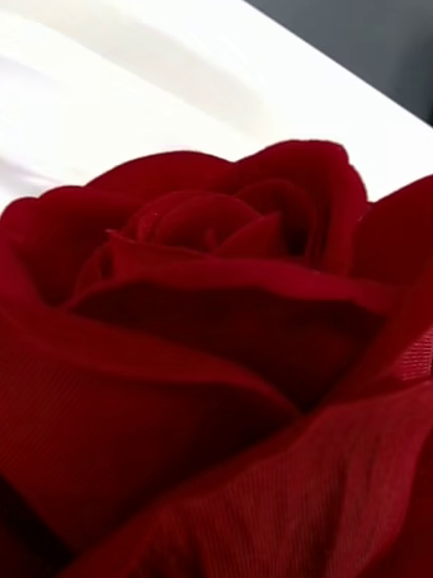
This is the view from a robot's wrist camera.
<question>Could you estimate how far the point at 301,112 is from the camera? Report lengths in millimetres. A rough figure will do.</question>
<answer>364</answer>
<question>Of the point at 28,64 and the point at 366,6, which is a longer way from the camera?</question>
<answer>point at 366,6</answer>
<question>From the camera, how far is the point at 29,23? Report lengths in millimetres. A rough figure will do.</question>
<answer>270</answer>
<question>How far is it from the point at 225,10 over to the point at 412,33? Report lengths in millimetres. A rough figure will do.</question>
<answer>1438</answer>
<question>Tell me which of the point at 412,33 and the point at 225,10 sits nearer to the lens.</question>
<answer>point at 225,10</answer>
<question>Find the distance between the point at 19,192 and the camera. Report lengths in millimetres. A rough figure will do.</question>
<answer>267</answer>
